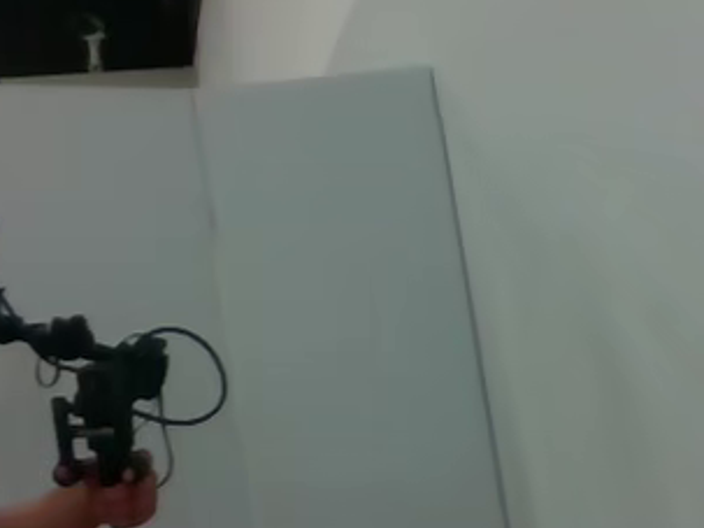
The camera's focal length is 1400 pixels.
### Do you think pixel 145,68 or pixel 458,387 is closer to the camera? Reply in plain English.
Pixel 458,387 is nearer the lens.

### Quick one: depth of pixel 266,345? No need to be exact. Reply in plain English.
Looks like 2.0 metres.

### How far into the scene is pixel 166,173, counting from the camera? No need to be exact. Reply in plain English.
The camera is 2.0 metres from pixel 166,173.

